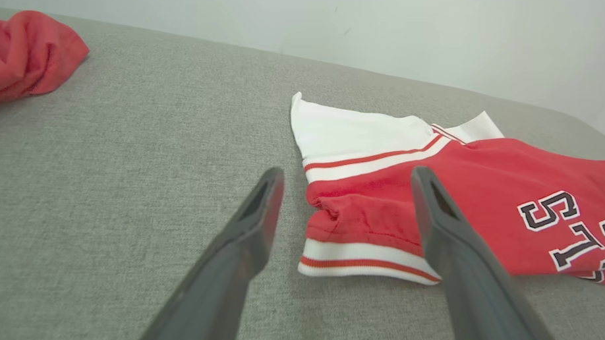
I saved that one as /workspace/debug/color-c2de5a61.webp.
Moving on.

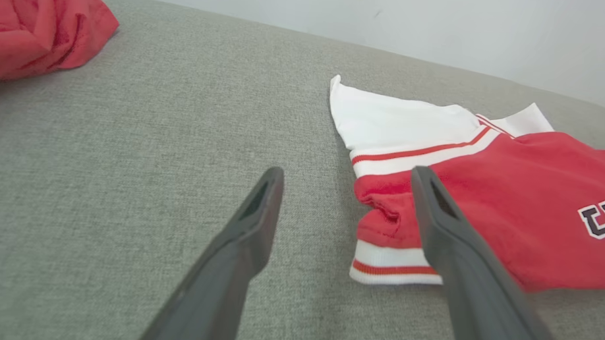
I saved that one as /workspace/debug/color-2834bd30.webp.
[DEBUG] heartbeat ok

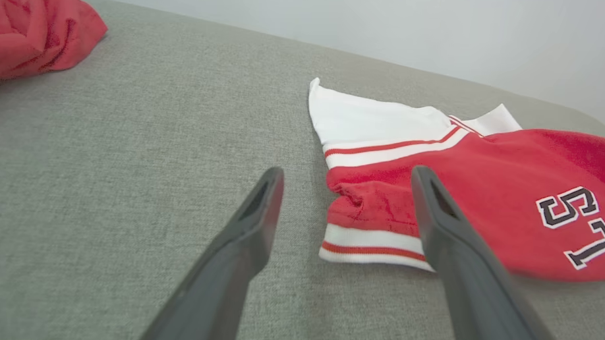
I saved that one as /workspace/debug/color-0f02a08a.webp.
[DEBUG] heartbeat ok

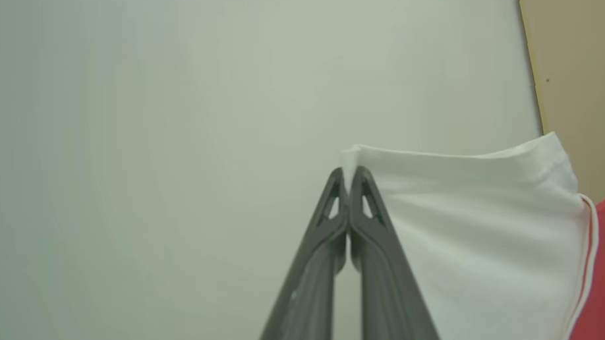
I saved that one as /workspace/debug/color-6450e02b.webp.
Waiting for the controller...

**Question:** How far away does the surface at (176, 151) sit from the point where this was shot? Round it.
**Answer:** 53 cm

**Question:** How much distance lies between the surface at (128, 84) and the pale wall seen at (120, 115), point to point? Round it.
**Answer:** 5 cm

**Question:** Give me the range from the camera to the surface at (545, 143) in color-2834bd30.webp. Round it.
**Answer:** 23 cm

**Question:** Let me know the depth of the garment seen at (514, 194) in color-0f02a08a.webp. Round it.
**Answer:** 21 cm

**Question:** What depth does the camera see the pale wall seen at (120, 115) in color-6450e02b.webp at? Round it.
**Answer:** 49 cm

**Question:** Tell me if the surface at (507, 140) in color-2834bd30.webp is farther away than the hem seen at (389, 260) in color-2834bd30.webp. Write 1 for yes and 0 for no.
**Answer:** 1

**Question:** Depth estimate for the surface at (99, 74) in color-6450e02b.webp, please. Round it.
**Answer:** 48 cm

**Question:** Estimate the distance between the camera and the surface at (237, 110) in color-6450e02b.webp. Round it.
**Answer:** 57 cm

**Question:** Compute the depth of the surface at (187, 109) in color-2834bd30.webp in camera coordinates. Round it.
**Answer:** 21 cm

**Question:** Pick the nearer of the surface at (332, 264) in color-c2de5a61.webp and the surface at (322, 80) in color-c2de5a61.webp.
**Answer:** The surface at (332, 264) in color-c2de5a61.webp

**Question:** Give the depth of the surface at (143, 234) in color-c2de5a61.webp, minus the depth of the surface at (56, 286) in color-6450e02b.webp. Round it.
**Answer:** -29 cm

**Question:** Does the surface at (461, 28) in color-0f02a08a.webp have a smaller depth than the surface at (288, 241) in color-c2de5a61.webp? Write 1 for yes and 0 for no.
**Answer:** 0

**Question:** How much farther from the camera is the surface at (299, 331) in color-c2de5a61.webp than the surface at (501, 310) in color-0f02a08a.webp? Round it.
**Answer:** 9 cm

